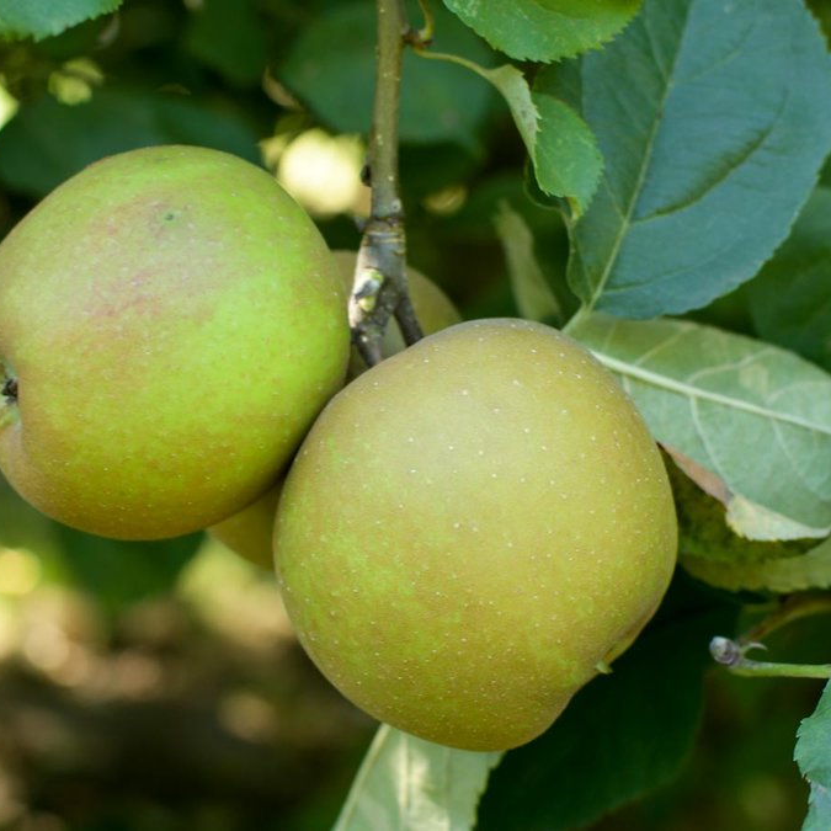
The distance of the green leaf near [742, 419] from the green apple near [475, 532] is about 79 millimetres.
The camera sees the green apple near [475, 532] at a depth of 327 millimetres.
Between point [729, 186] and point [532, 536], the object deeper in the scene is point [729, 186].
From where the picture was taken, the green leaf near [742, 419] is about 384 millimetres away.
